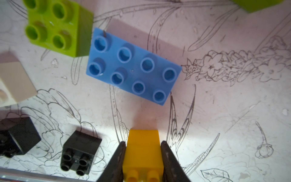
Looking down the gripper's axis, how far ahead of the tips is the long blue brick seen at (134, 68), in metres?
That'd be 0.008 m.
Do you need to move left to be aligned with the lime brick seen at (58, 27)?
Yes
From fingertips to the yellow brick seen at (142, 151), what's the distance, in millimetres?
9 mm in a straight line.
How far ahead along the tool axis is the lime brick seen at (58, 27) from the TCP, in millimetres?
That'd be 11 mm.
